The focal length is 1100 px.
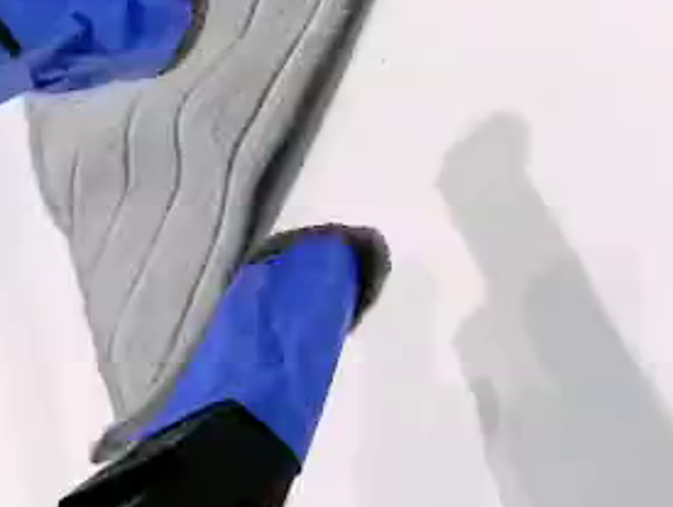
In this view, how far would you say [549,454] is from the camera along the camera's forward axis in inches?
4.73

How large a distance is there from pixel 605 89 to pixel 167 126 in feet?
0.363

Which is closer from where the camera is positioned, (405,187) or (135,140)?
(405,187)

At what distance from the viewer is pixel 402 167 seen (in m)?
0.149

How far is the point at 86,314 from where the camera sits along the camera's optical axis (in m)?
0.241

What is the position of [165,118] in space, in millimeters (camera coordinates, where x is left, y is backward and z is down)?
(32, -211, -26)

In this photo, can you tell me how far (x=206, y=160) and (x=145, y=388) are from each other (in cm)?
4.4

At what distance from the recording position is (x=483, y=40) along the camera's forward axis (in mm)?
137

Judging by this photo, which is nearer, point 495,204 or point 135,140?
point 495,204

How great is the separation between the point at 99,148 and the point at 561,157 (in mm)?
139

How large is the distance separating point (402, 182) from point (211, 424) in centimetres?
5.9

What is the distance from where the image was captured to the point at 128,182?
0.226 meters

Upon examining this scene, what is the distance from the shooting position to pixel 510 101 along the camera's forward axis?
131 mm

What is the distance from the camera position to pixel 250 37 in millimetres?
185

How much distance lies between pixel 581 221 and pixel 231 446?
0.046 metres

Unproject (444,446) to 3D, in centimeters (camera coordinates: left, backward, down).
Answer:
(-1.3, -13.6, 2.3)

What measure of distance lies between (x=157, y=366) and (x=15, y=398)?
84mm

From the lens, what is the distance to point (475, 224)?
0.134m

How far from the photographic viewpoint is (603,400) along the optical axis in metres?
0.114

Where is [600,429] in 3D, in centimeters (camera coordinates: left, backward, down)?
(-2.7, -11.4, 1.8)
